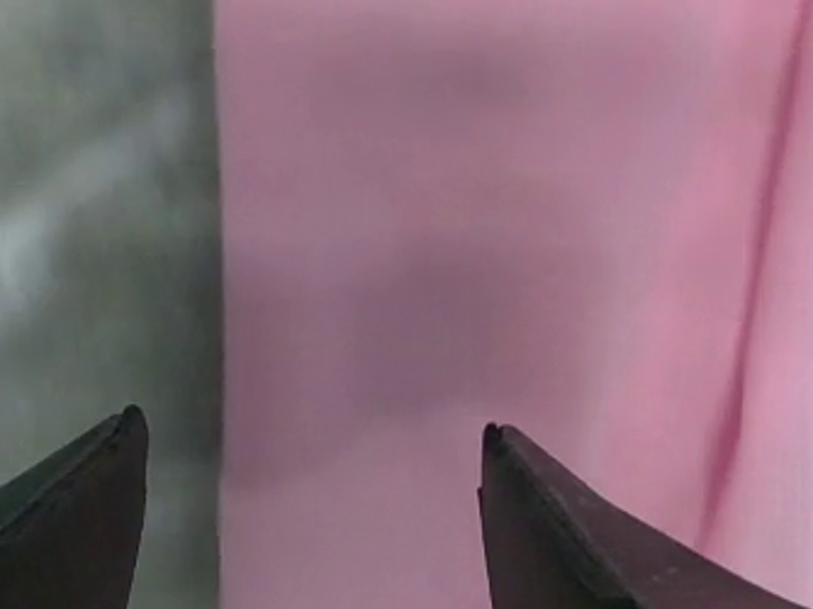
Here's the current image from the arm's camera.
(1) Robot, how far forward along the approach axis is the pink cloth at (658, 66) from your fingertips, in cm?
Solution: Roughly 8.6 centimetres
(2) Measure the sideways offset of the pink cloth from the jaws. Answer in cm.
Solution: 6.9 centimetres right
